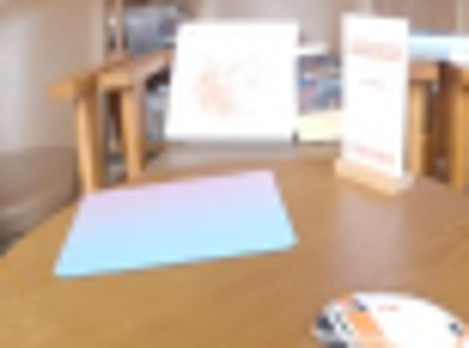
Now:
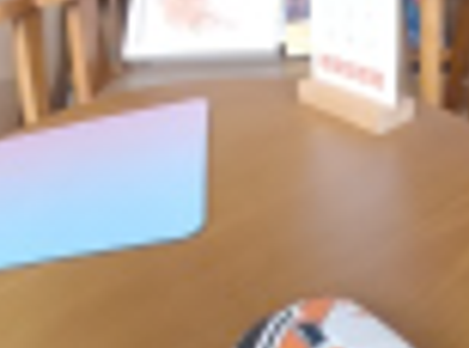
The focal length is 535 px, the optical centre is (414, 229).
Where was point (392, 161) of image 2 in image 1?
[400, 215]
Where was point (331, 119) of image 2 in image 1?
[359, 185]
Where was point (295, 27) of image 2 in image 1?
[306, 118]
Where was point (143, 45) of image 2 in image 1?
[180, 127]
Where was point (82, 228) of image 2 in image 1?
[211, 244]
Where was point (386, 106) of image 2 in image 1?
[396, 177]
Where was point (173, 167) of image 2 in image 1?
[262, 212]
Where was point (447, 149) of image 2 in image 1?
[436, 203]
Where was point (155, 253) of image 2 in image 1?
[268, 257]
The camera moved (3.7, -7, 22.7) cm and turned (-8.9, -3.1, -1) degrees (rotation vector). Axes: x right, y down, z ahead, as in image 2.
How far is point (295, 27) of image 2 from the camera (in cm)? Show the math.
Match in image 1: (306, 118)
Lens distortion: too large to triangulate
Estimated depth ≈ 84.6 cm
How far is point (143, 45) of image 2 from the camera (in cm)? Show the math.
Match in image 1: (180, 127)
Lens distortion: too large to triangulate
Estimated depth ≈ 82.2 cm
